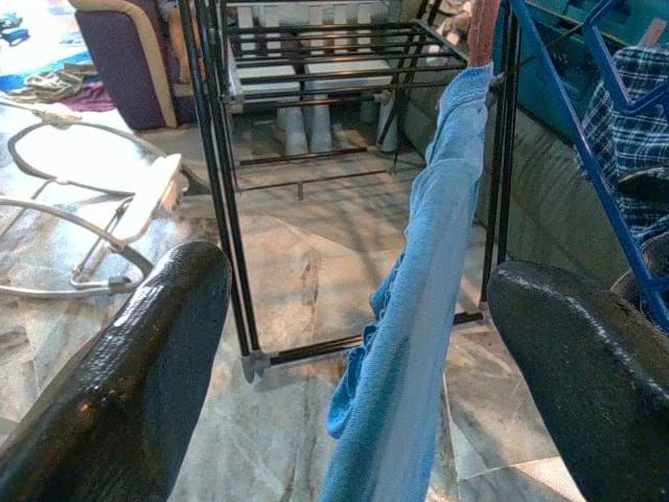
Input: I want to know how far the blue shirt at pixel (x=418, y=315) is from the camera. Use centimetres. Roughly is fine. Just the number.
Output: 15
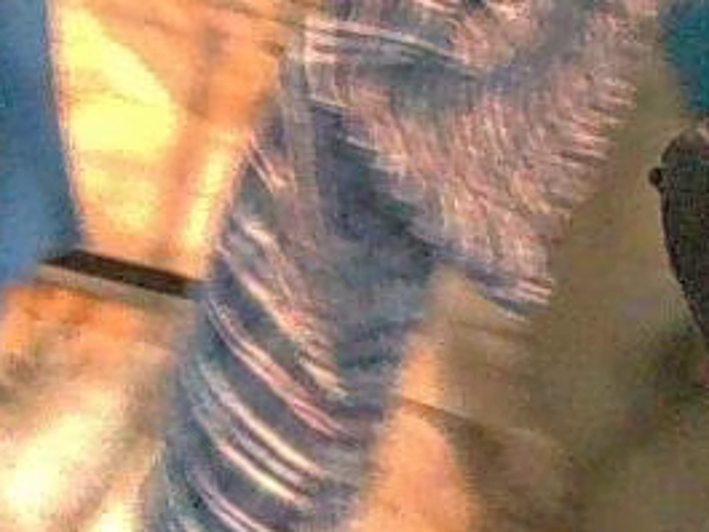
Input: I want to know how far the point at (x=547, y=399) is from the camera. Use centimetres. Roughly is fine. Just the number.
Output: 105
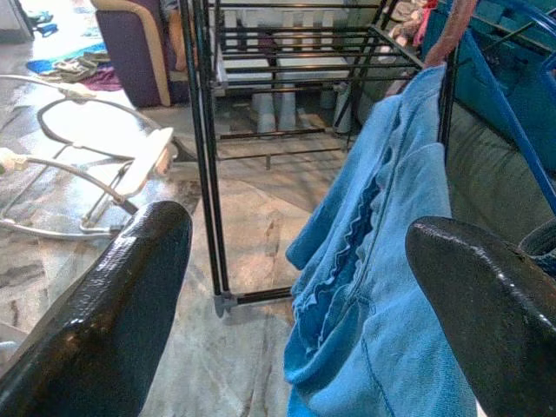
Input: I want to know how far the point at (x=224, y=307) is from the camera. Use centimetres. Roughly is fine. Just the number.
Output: 82
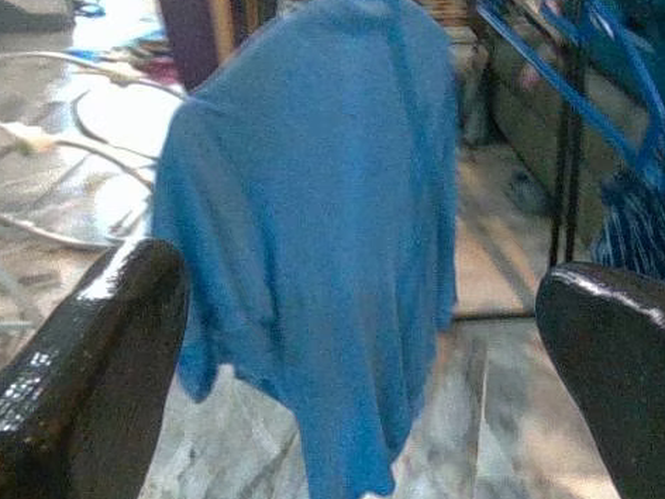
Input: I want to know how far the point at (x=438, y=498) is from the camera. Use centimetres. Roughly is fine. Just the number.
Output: 84
